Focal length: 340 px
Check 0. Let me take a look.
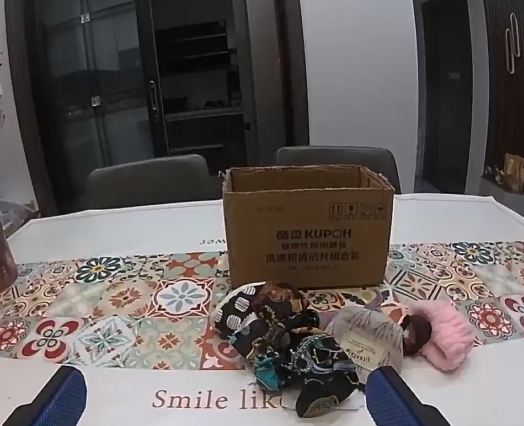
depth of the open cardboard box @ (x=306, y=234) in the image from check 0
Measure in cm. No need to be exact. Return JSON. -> {"estimate_cm": 45}
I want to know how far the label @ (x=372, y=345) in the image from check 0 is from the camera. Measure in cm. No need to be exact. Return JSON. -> {"estimate_cm": 33}
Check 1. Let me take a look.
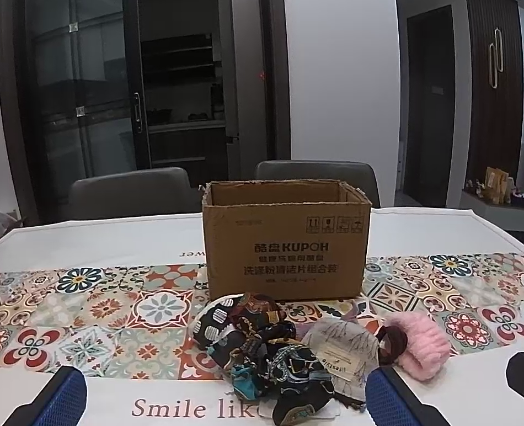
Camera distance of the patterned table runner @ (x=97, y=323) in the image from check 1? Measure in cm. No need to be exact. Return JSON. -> {"estimate_cm": 44}
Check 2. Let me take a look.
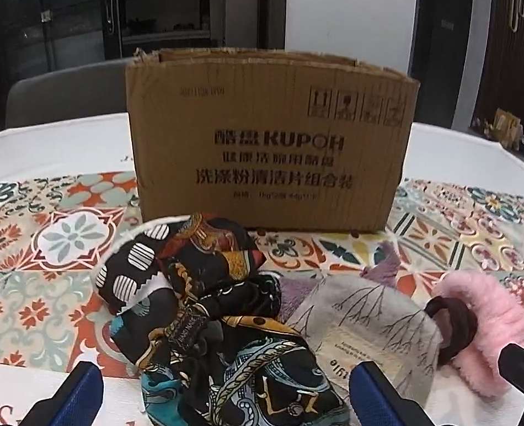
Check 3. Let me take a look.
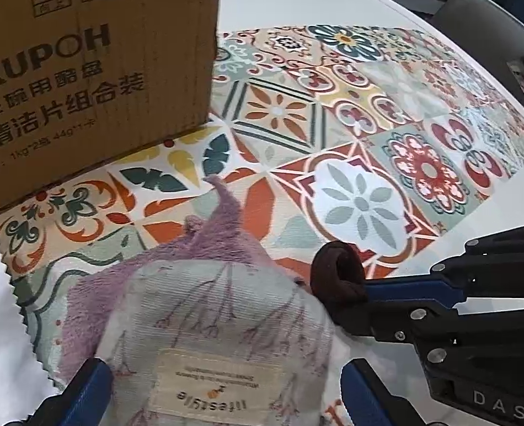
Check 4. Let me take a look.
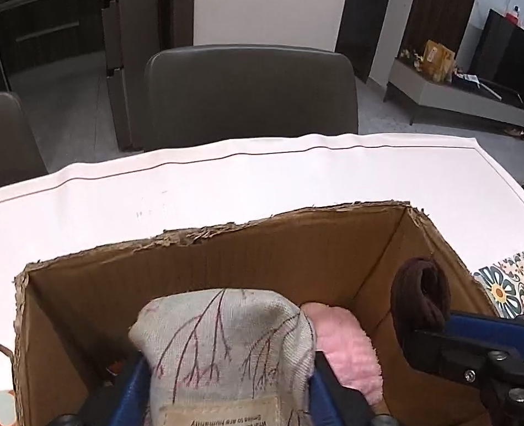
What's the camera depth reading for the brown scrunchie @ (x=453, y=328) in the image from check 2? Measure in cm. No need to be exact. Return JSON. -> {"estimate_cm": 18}
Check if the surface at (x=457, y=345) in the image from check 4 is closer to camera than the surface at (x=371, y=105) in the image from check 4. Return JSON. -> {"estimate": true}
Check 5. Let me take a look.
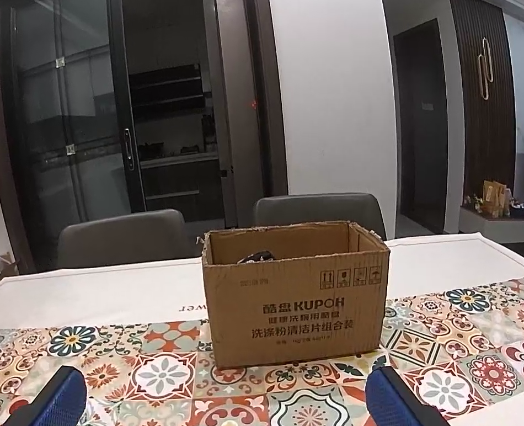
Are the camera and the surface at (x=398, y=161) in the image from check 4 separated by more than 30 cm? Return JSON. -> {"estimate": true}
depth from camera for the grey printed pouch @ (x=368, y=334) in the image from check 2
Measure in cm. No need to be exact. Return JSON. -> {"estimate_cm": 17}
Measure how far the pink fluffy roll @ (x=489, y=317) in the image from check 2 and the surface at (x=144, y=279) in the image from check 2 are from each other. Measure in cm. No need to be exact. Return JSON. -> {"estimate_cm": 23}
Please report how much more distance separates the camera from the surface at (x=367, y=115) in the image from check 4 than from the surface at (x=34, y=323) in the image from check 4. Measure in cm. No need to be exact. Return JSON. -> {"estimate_cm": 216}
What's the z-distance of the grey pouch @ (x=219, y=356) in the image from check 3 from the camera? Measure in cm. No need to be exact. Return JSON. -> {"estimate_cm": 11}
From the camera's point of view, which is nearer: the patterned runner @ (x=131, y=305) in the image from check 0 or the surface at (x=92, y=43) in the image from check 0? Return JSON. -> {"estimate": "patterned runner @ (x=131, y=305) in the image from check 0"}
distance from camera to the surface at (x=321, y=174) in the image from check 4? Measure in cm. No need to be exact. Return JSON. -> {"estimate_cm": 46}
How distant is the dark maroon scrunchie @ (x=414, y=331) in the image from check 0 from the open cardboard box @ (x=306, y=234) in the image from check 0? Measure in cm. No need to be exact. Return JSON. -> {"estimate_cm": 19}
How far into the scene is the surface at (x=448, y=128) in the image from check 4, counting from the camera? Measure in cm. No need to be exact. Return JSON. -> {"estimate_cm": 244}
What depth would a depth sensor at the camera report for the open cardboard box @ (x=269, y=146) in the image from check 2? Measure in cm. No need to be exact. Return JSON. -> {"estimate_cm": 27}
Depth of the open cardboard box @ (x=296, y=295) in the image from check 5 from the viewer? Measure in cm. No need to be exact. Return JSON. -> {"estimate_cm": 40}
